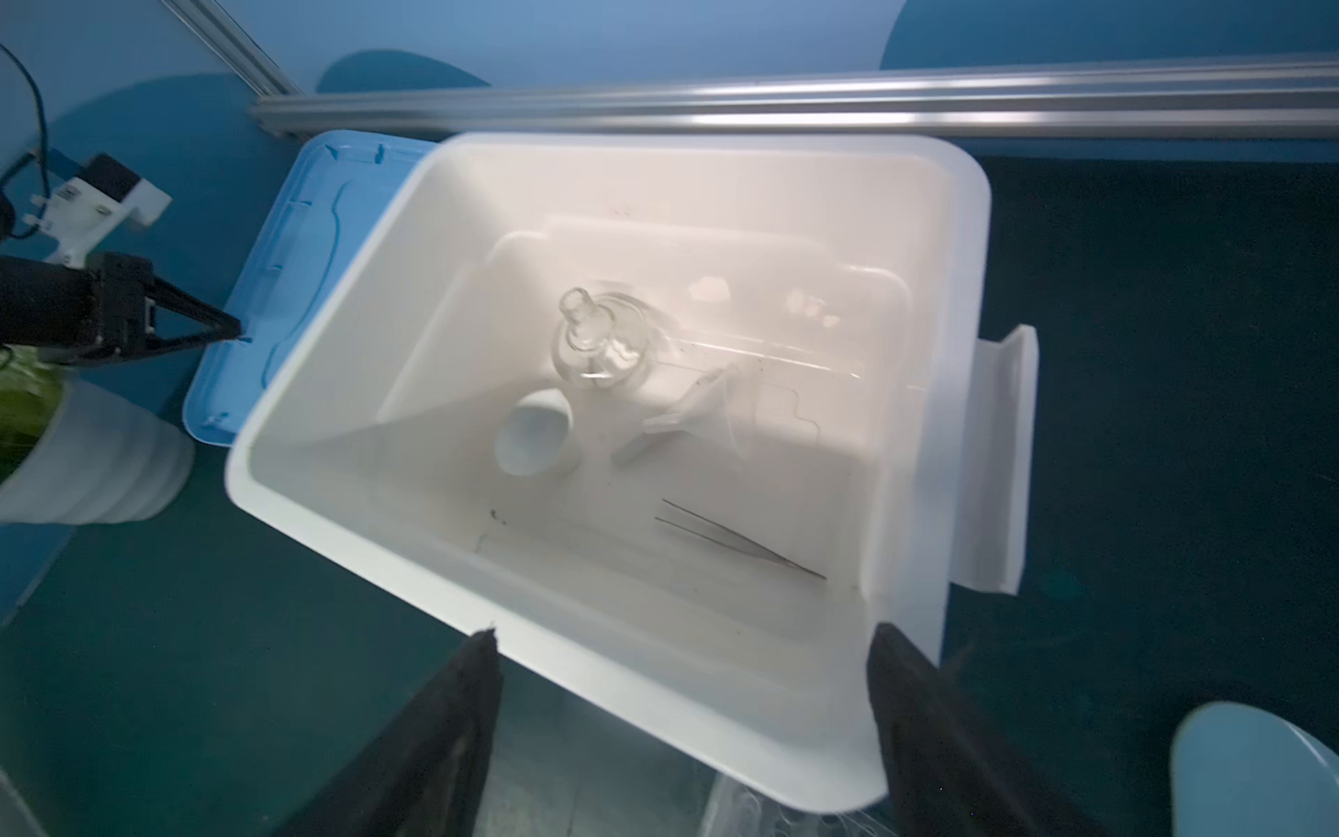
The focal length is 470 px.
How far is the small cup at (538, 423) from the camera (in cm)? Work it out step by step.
Physical size ~ 6.1 cm
Edges: (538, 390), (538, 475)
Apparent size = 475 - 390 = 85 px
Distance = focal length * physical size / apparent size = 470 * 6.1 / 85 = 33.7 cm
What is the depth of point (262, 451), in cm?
24.0
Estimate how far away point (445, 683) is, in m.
0.077
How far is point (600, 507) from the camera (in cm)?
35.8
